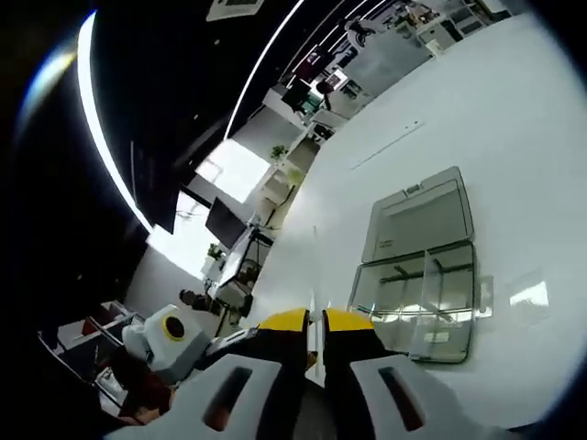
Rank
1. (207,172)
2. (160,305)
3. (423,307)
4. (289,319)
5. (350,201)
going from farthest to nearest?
(207,172) → (160,305) → (350,201) → (423,307) → (289,319)

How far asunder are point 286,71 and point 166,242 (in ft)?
18.255

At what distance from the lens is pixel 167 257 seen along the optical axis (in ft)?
11.046

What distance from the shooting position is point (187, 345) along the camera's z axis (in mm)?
132

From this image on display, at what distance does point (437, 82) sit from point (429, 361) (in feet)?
2.364

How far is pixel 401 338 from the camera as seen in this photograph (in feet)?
0.607

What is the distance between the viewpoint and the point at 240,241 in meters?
0.980

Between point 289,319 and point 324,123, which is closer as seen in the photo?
point 289,319

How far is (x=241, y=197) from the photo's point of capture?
4.651m

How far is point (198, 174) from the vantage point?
4.236 metres

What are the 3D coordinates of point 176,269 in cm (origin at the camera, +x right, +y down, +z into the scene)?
(-289.5, 100.5, 341.9)

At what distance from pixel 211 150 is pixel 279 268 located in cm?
512.4

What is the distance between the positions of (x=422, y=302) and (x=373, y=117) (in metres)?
0.804

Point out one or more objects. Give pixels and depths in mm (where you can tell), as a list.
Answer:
- fixture (417, 297): 202 mm
- bench (514, 118)

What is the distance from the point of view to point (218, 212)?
897 mm

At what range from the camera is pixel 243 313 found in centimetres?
65.5

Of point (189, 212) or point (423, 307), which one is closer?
point (423, 307)

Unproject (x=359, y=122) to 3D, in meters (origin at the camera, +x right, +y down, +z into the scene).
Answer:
(0.252, -0.505, 0.844)
